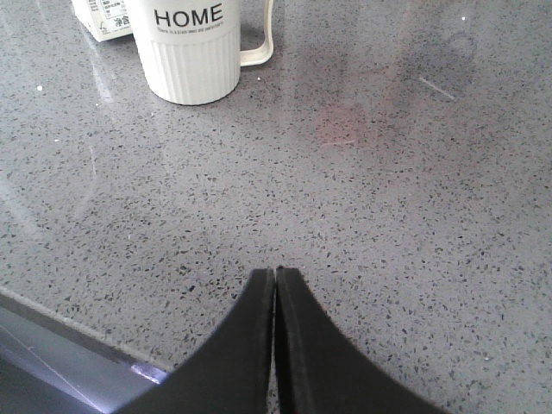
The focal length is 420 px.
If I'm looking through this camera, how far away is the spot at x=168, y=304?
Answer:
9.0 inches
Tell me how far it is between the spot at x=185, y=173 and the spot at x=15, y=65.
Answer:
7.3 inches
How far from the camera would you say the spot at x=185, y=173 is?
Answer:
11.3 inches
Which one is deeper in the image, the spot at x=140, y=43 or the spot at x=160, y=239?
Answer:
the spot at x=140, y=43
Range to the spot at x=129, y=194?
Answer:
10.8 inches
